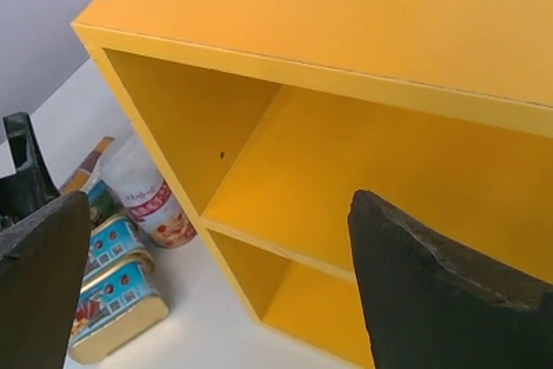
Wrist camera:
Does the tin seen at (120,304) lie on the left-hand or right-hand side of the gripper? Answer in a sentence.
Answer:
To line up with the tin seen at (120,304), the gripper must shift left.
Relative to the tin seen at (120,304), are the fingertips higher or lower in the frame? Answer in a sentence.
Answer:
The fingertips are higher in the frame.
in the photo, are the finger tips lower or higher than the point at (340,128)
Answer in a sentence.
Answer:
The finger tips are lower in the photo.
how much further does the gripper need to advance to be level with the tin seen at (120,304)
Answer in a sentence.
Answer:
Along the gripper's pointing direction, the tin seen at (120,304) lies ahead of the fingertips by 4.2 inches.
